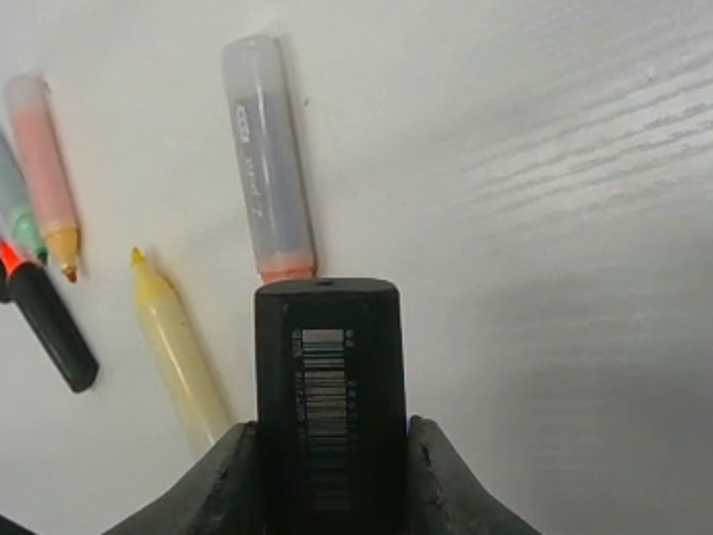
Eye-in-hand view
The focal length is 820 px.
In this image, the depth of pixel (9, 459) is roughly 53.7 centimeters.
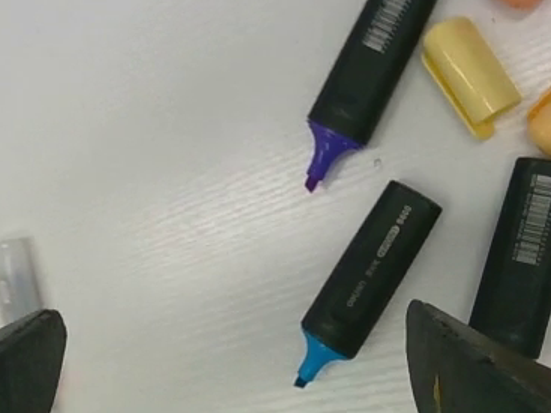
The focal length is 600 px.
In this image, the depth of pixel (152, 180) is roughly 29.0 centimeters.
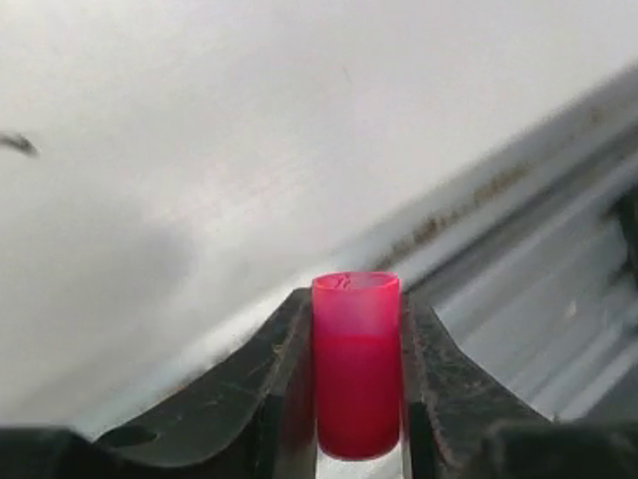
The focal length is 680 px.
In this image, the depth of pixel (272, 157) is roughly 21.2 centimeters.
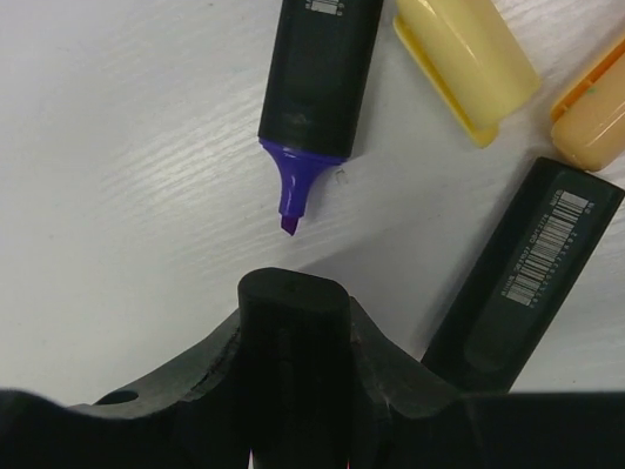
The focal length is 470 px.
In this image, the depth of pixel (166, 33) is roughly 14.4 centimeters.
